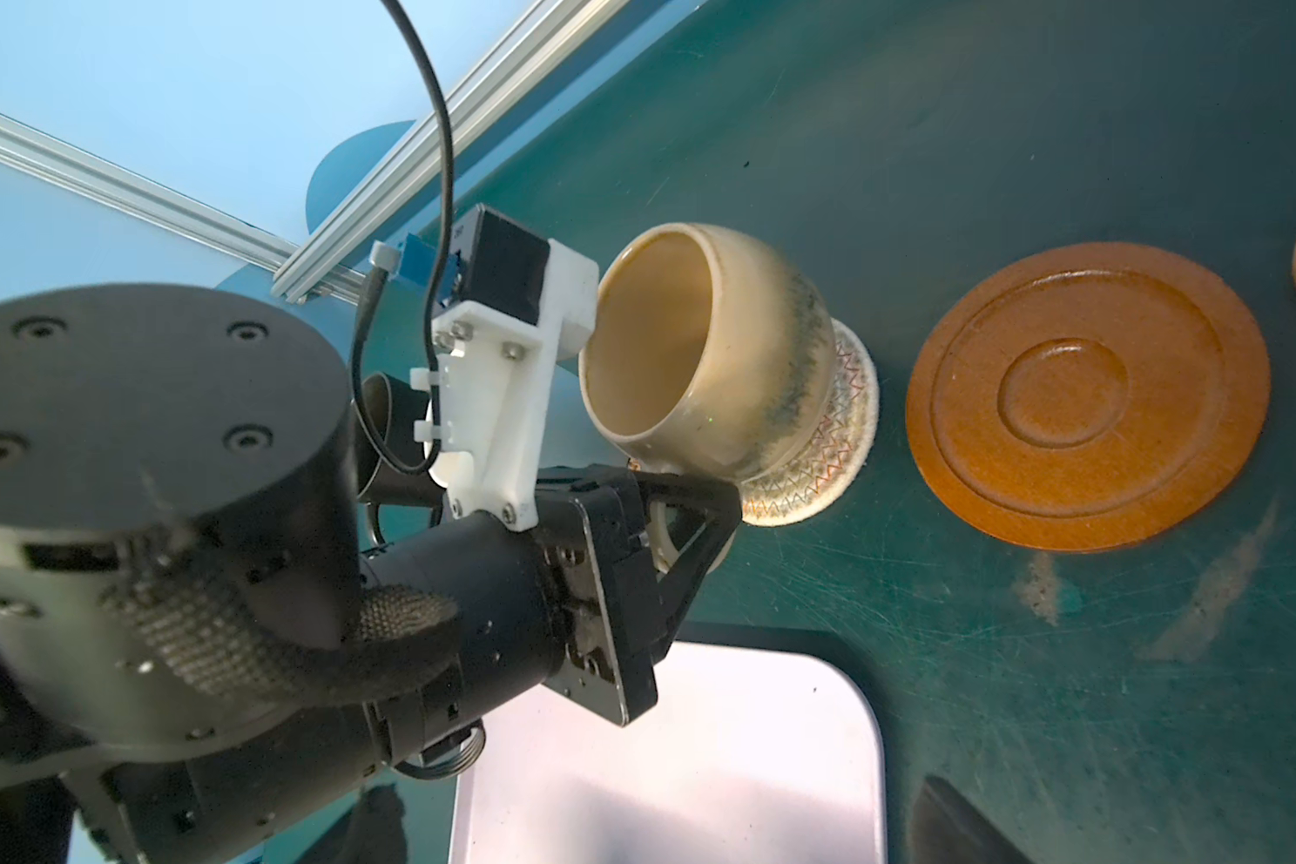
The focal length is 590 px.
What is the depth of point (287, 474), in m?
0.089
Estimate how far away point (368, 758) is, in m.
0.143
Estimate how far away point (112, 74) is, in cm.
56.1
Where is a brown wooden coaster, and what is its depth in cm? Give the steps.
Pixel: (1088, 395)
Opposite edges: (1020, 261), (1156, 533)
Apparent size = √((1156 - 1020)² + (533 - 261)²) = 304 px
Actual size ≈ 10.9 cm
Distance = focal length · actual size / apparent size = 590 · 10.9 / 304 = 21.2 cm
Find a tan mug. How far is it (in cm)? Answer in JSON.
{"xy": [711, 362], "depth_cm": 20.5}
